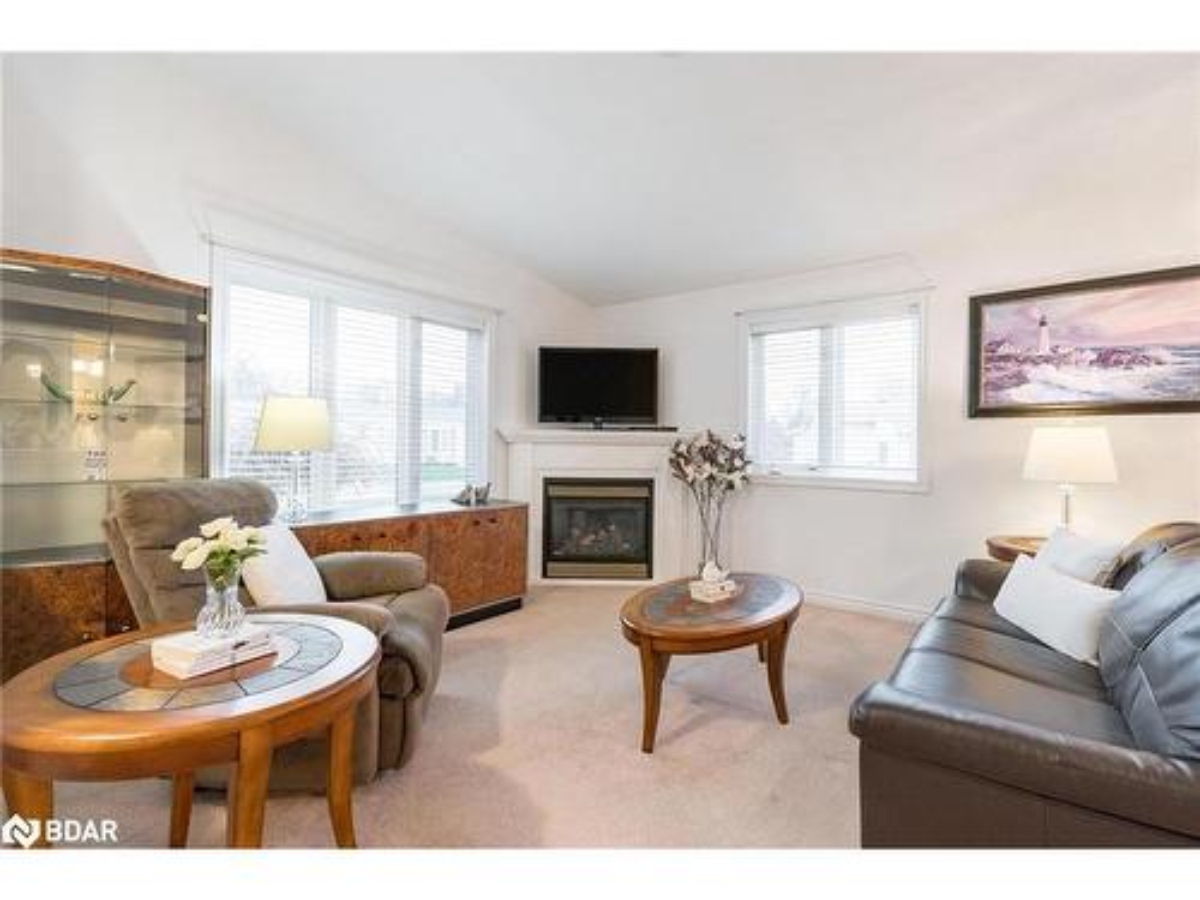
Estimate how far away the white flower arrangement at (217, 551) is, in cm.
148.3
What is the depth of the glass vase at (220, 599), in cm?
150.0
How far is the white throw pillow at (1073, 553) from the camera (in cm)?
238.7
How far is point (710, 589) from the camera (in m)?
2.56
